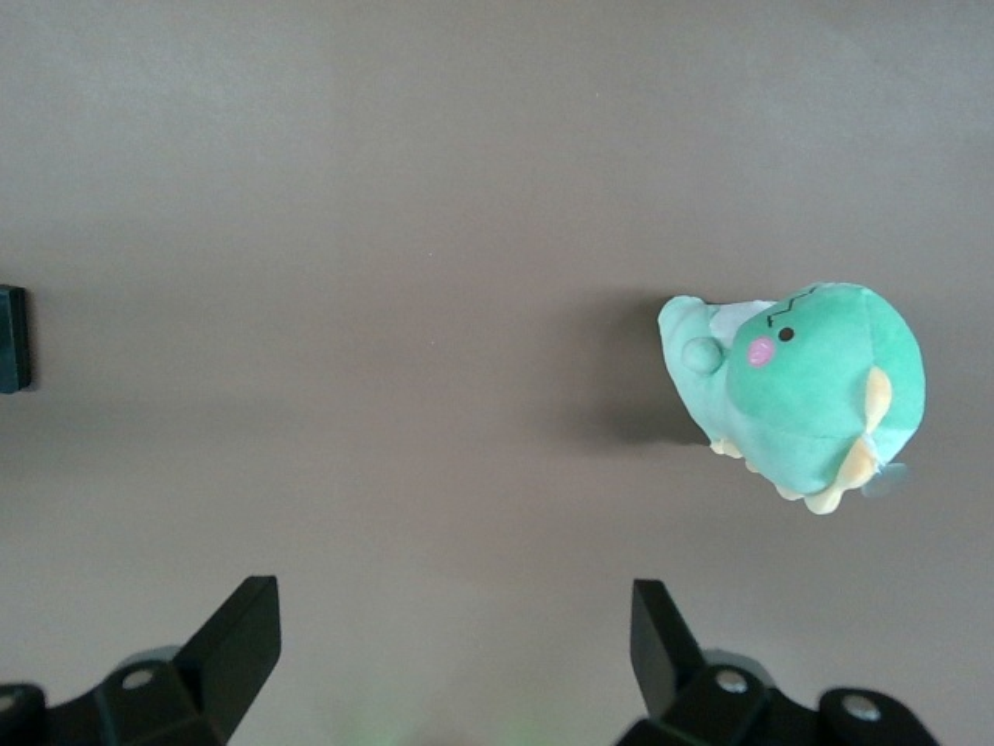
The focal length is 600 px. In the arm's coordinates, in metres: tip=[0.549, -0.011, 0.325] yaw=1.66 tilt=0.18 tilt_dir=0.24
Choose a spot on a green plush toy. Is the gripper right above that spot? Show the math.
Green plush toy: at (802, 387)
Where the gripper would land: (471, 332)
Error right in the image ~ 0.181 m
Error up in the image ~ 0.003 m
Image right, in the arm's axes = (cos(yaw), sin(yaw)) = (cos(1.66), sin(1.66)) = (-0.089, 0.996)
Image up, in the arm's axes = (-sin(yaw), cos(yaw)) = (-0.996, -0.089)
Move = error right * image right + error up * image up = 0.181 * (-0.089, 0.996) + 0.003 * (-0.996, -0.089) = (-0.019, 0.180) m
New position = tip + move = (0.549, -0.011) + (-0.019, 0.180) = (0.530, 0.169) m
Length of the move = sqrt((-0.019)**2 + 0.180**2) = 0.181 m
Lined up (within 0.02 m)? 0.181 >= 0.02, so no
